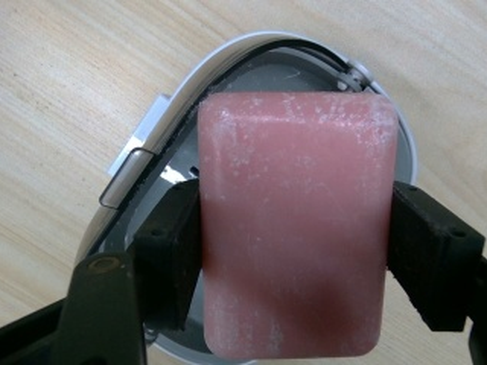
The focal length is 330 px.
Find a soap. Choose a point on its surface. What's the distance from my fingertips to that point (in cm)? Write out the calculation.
Where the fingertips would meet: at (288, 201), depth ≈ 11.2 cm
Soap: at (297, 148), depth ≈ 7.7 cm
Ahead = object depth - fingertip depth = 7.7 - 11.2 = -3.5 cm
Right of the fingertips ≈ -0.1 cm
Down from the fingertips ≈ -1.4 cm
Distance = √(ahead² + right² + down²) = √((-3.5)² + (-0.1)² + (-1.4)²) = 3.8 cm
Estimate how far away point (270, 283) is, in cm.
8.3
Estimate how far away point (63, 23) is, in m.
0.15
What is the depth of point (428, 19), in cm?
14.2
